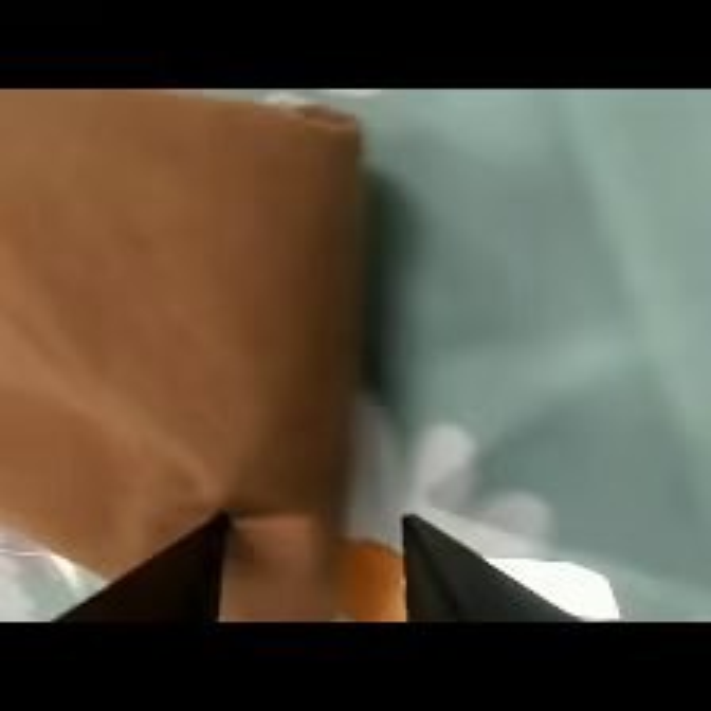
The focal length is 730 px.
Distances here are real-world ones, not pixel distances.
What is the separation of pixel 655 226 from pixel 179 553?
0.115 meters

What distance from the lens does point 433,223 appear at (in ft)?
0.480

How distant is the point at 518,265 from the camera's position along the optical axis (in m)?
0.137

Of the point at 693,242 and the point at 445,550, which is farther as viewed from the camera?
the point at 445,550

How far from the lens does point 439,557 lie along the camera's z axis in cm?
16.5

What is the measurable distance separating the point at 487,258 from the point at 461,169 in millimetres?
17

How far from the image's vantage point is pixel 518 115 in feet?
0.412

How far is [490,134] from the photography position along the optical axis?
0.131 m

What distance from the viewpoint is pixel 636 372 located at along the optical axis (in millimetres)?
130

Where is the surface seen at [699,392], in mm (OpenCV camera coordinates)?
(66, -1, 123)

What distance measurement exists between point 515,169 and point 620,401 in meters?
0.046

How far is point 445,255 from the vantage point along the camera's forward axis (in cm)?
14.7

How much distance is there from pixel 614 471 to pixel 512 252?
0.152 ft

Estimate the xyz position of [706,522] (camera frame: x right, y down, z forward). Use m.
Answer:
(0.072, 0.023, 0.132)

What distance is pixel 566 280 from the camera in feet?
0.433

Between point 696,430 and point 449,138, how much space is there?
69 millimetres

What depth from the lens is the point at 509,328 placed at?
5.67 inches

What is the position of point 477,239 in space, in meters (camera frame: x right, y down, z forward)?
(0.033, -0.030, 0.141)

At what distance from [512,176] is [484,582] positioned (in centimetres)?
8.0

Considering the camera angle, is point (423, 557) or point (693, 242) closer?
point (693, 242)
